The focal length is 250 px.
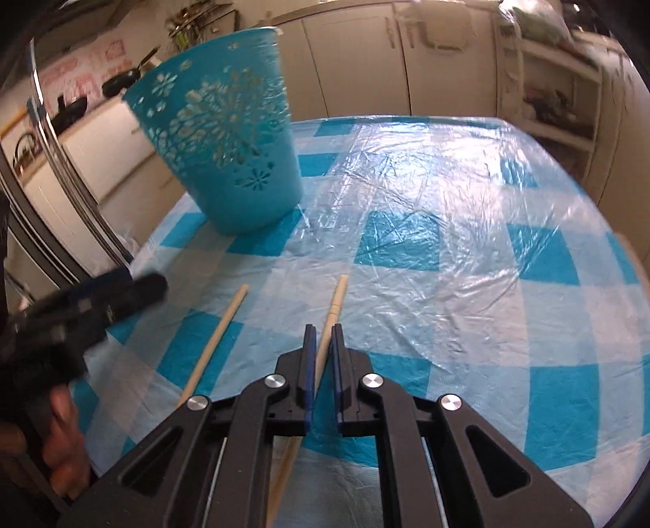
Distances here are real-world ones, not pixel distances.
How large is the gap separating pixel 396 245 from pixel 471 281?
0.185ft

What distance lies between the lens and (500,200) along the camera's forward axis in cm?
16.9

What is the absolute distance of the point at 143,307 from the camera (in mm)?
98

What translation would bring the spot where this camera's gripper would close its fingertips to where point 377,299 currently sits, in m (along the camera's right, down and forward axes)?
(0.029, -0.021, 0.013)

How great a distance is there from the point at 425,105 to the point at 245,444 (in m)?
1.112

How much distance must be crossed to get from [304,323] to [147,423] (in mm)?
131

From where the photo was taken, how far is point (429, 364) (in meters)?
0.110

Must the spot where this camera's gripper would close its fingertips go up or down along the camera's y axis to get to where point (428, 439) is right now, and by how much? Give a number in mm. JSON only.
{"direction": "down", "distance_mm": 18}

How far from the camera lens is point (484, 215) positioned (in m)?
0.163

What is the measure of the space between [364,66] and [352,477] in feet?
3.694

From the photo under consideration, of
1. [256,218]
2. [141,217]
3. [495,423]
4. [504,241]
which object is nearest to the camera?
[495,423]

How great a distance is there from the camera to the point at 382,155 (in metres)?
0.250

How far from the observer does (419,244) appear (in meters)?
0.161

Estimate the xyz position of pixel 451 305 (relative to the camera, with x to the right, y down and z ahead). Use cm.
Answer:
(7.1, 1.8, 12.7)

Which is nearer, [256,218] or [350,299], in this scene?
[350,299]

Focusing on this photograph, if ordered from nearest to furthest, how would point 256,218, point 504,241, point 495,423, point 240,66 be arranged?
point 495,423, point 240,66, point 504,241, point 256,218

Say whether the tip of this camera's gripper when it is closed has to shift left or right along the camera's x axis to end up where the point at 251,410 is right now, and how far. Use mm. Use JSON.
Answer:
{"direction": "left", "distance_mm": 23}

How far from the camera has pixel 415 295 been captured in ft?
0.452

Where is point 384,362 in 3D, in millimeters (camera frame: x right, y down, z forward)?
(30, 45, 118)

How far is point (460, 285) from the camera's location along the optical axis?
0.133m

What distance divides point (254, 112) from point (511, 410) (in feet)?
0.755

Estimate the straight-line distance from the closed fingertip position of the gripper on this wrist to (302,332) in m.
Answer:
0.017

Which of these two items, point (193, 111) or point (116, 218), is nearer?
point (193, 111)

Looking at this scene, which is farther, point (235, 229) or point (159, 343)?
point (235, 229)

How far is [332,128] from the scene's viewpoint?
332mm

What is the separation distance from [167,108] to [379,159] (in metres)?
0.208

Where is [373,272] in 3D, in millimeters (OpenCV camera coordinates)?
(30, 0, 155)
